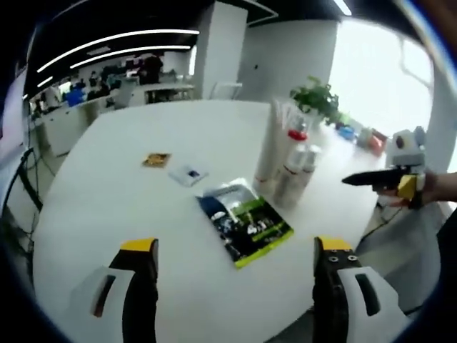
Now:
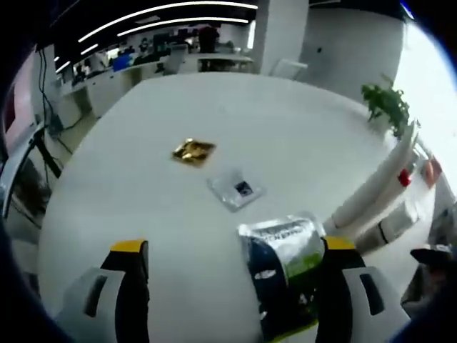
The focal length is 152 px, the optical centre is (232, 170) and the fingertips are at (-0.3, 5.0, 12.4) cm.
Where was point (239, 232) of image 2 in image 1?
[195, 196]
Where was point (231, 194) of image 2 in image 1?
[186, 177]
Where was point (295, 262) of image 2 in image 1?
[236, 206]
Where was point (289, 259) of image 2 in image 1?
[232, 205]
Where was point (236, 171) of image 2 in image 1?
[187, 165]
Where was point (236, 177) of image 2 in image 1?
[187, 168]
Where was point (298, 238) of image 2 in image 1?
[235, 193]
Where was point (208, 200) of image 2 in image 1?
[171, 183]
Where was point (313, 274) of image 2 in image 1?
[252, 212]
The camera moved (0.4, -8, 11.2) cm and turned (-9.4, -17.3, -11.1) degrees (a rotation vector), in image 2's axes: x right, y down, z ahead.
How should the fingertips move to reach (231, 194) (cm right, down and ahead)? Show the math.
Same point in image 1: (186, 177)
Lens distortion: small
With the camera's turn undone = (186, 177) rotated by (9.4, 17.3, 11.1) degrees = (235, 148)
Parallax in y = 148 − 194 = -46 px
Pixels from centre = 148 − 170 = -22 px
Depth = (focal length × move down − pixels from centre × move ahead) / parallax = (152 × (-8) − (-22) × 11.2) / (-46) = (-1216 − (-246.4)) / (-46) = -969.6 / (-46) = 21.1 cm
Right of the camera ≈ 0.0 cm
Down from the camera ≈ 3.2 cm
From the fingertips = (right, down, depth) − fingertips = (0.0, 3.2, 21.1) − (-0.3, 5.0, 12.4) = (0.3, -1.8, 8.7) cm
Is that point where the fingertips would close? no
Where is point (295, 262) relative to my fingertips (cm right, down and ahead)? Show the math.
Same point in image 1: (236, 206)
Lens distortion: too large to triangulate
Estimated depth ≈ 14.6 cm
Right of the camera ≈ 7.5 cm
Down from the camera ≈ 10.9 cm
From the fingertips = (right, down, depth) − fingertips = (7.5, 10.9, 14.6) − (-0.3, 5.0, 12.4) = (7.8, 5.9, 2.2) cm
Is that point where the fingertips would close? no
